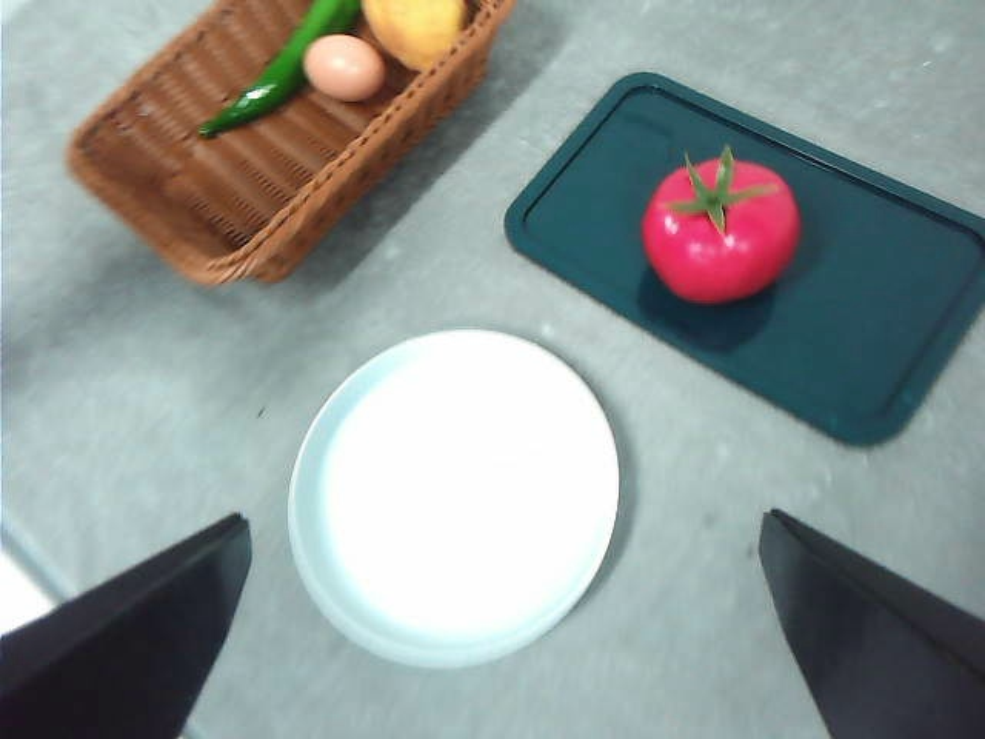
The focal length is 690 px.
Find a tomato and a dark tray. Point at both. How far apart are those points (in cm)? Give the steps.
Tomato: pixel (721, 228), depth ≈ 36.3 cm
Dark tray: pixel (862, 331), depth ≈ 39.5 cm
Offset across the image ≈ 10.4 cm
Depth offset = 39.5 − 36.3 = 3.2 cm
Distance = √(offset across the image² + depth offset²) = √(10.4² + 3.2²) = 10.9 cm
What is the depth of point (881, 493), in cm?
36.5
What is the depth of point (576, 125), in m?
0.490
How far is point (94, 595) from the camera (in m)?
0.093
